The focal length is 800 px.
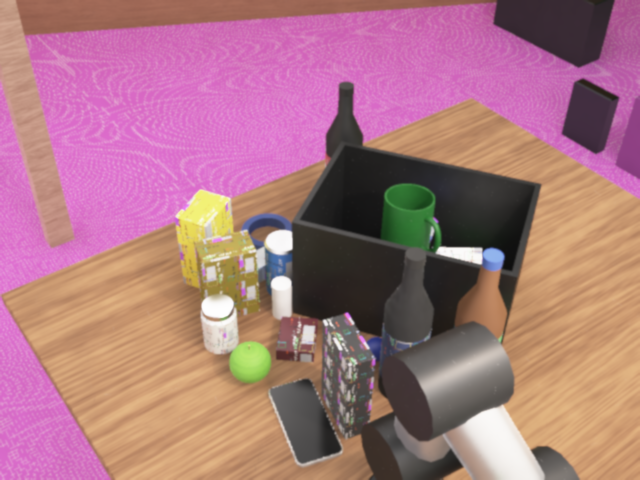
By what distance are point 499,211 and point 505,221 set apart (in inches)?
0.97

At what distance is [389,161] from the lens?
151.5 centimetres

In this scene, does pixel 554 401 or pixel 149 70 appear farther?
pixel 149 70

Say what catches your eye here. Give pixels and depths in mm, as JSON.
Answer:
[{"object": "jar", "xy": [219, 324], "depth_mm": 1363}, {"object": "box", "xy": [346, 374], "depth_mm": 1190}]

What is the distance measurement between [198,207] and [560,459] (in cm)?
76.5

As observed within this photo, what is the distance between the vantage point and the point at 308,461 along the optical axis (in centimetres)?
124.5

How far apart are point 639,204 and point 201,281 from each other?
3.203ft

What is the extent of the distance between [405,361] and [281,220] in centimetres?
80.8

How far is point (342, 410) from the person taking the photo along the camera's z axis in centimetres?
125.8

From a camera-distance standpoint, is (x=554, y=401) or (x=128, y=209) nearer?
(x=554, y=401)

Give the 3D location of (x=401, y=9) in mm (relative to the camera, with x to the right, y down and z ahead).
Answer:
(418, -1183, 4123)

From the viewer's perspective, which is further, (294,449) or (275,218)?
(275,218)

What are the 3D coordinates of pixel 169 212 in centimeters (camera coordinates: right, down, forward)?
(-53.5, -9.8, 285.3)

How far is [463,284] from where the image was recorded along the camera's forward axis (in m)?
1.304

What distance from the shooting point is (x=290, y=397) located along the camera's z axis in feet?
4.389

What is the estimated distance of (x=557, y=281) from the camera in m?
1.568

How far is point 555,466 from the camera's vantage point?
102.2 cm

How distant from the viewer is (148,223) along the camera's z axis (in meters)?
2.806
